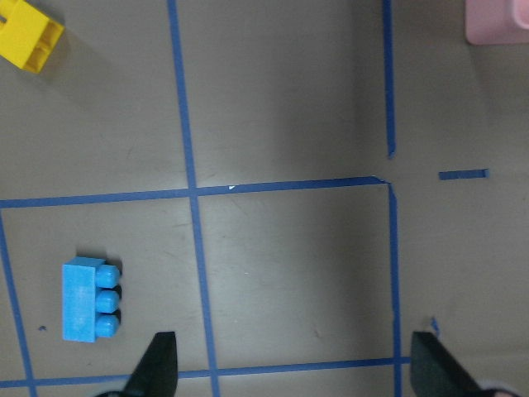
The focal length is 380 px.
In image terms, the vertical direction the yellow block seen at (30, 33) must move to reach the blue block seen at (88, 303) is down.
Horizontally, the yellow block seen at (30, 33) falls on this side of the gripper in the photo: left
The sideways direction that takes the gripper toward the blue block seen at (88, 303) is left.
